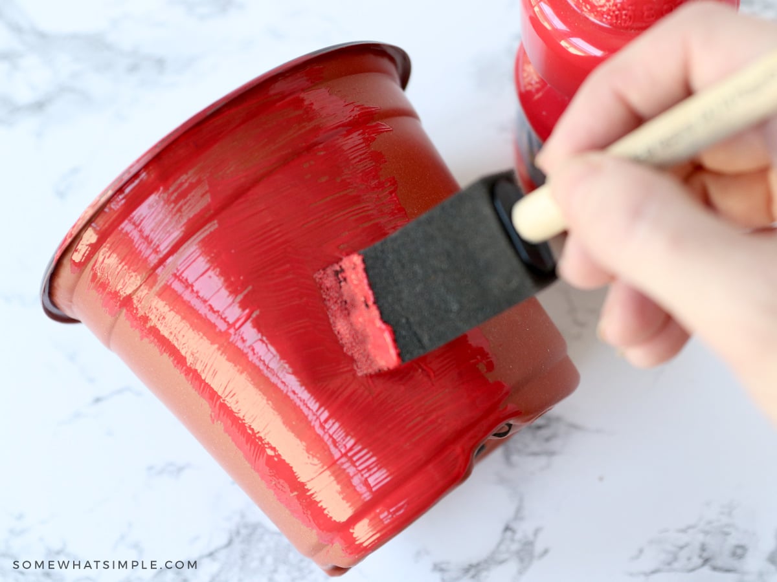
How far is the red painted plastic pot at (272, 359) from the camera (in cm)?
26.9
